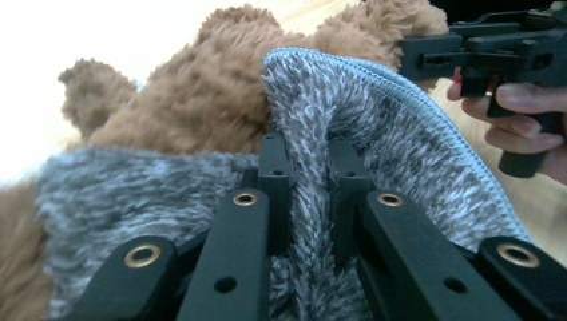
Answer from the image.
What distance is the grey cloth at [401, 154] from the camera at?
[A] 11.0 centimetres
[B] 39.0 centimetres
[C] 5.8 centimetres
[D] 20.7 centimetres
Answer:
A
Need depth of the surface at [127, 193] from the camera.
[A] 8.8 centimetres
[B] 4.2 centimetres
[C] 39.3 centimetres
[D] 18.6 centimetres
Answer:
A
The surface at [127, 193] and the grey cloth at [401, 154]: distance?
[A] 6.1 centimetres
[B] 9.5 centimetres
[C] 2.4 centimetres
[D] 3.9 centimetres
Answer:
B
How far off is the surface at [202, 182] from whoever took this picture?
[A] 9.7 centimetres
[B] 16.9 centimetres
Answer:
A
Checking: how far is the surface at [181, 288] from my camera right now?
[A] 10.2 centimetres
[B] 6.3 centimetres
Answer:
B
Say the depth of the surface at [329, 269].
[A] 12.4 centimetres
[B] 8.6 centimetres
[C] 6.0 centimetres
Answer:
B
please estimate depth for the surface at [373, 42]
[A] 16.0 centimetres
[B] 7.4 centimetres
[C] 10.8 centimetres
[D] 23.6 centimetres
Answer:
A
depth from camera for the surface at [278, 143]
[A] 5.1 centimetres
[B] 19.3 centimetres
[C] 37.3 centimetres
[D] 9.9 centimetres
Answer:
D
